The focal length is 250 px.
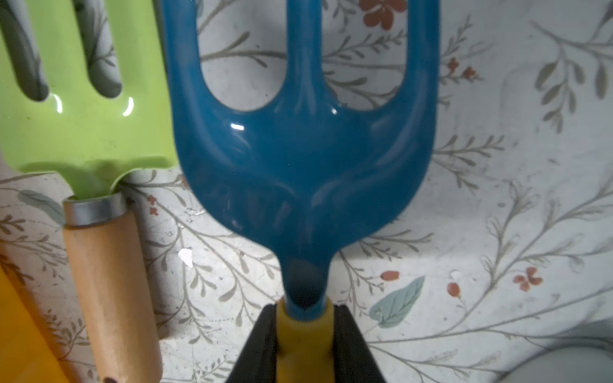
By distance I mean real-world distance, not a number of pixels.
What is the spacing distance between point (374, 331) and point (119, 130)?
0.15 m

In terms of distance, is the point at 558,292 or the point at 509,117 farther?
the point at 558,292

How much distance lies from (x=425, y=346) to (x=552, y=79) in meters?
0.13

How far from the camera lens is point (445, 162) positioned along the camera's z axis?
100 mm

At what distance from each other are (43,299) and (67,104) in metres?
0.10

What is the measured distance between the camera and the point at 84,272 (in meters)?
0.10

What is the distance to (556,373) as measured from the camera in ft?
0.40

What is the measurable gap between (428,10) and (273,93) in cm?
6.1

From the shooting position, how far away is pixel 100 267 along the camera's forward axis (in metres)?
0.10

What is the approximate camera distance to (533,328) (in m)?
0.13

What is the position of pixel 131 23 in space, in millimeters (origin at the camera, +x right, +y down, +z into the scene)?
(-61, -55, 84)

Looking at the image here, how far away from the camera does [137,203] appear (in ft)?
0.37

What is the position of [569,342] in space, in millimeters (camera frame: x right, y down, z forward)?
(134, 72, 129)

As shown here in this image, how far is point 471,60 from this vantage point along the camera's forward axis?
87mm

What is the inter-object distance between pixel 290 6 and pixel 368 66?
0.03 meters

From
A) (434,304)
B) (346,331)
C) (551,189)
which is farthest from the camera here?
(434,304)

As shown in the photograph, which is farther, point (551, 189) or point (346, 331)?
point (551, 189)

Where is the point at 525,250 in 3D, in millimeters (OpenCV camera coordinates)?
(99, 25, 112)

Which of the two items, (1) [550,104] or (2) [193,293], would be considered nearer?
(1) [550,104]

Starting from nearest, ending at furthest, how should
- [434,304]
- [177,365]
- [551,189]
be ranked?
[551,189] < [434,304] < [177,365]

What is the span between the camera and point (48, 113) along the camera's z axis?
96 mm

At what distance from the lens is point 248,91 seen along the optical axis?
0.309 feet

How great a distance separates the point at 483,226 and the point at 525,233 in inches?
0.76
